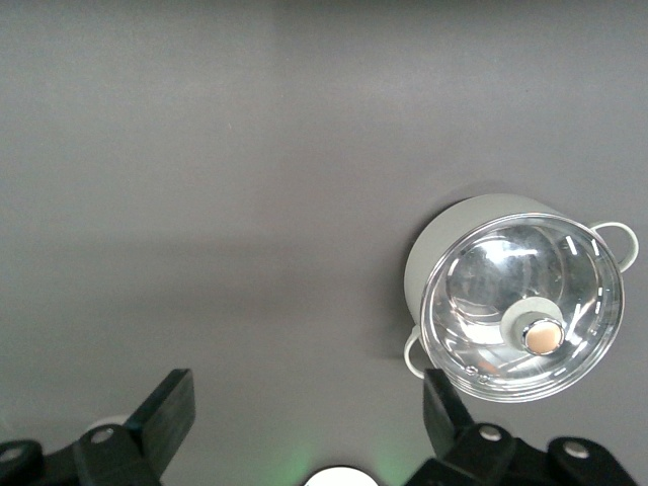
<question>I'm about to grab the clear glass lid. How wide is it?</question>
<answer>Around 24.2 cm</answer>
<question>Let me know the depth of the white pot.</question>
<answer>Around 52.1 cm</answer>
